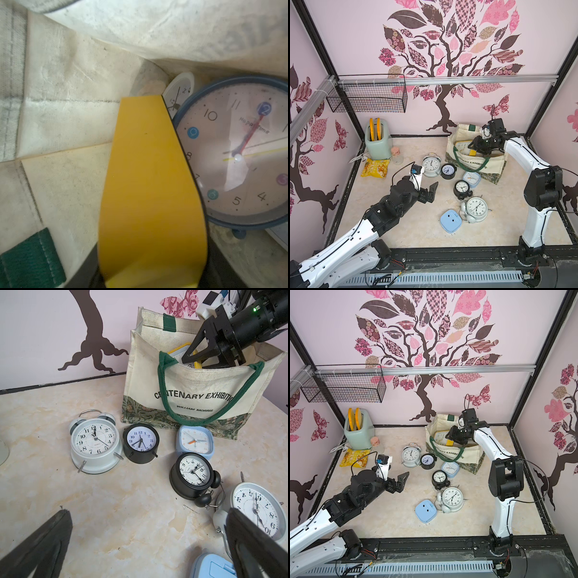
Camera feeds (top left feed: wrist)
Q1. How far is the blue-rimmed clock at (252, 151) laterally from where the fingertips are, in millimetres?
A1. Roughly 78 millimetres right for the blue-rimmed clock at (252, 151).

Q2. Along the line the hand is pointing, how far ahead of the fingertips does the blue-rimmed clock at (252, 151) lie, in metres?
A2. About 0.051 metres, forward only.

